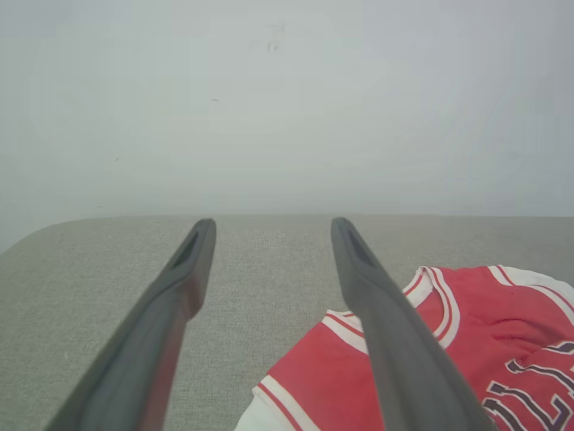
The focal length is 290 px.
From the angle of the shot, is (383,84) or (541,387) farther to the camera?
(383,84)

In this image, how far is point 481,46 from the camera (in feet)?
1.71

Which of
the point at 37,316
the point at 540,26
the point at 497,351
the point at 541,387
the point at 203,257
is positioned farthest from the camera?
the point at 540,26

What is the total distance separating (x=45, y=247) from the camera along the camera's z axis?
1.308 ft

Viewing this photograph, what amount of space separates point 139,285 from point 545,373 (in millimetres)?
375

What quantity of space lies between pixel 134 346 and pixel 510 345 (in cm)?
30.5

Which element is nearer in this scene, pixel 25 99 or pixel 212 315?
pixel 212 315

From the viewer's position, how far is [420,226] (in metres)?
0.46

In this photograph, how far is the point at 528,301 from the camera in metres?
0.28

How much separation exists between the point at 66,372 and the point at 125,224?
0.855 ft

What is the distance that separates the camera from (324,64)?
20.49 inches

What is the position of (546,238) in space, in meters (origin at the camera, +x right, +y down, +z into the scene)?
(0.396, 0.035, 0.439)

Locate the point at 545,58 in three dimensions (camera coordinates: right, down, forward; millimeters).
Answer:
(499, -302, 537)

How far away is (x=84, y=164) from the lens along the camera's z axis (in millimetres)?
584

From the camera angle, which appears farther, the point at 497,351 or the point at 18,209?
the point at 18,209

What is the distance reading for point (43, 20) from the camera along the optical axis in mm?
456

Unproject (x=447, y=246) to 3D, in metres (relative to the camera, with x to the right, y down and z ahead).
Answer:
(0.221, 0.043, 0.407)

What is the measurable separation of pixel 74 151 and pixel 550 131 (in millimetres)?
995

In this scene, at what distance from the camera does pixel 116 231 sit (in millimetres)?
433

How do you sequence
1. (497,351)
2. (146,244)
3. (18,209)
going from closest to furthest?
(497,351) → (146,244) → (18,209)

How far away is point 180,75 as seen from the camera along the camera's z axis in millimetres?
514

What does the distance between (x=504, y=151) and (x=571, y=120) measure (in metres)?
0.15

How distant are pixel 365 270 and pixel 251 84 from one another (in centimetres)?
52.4
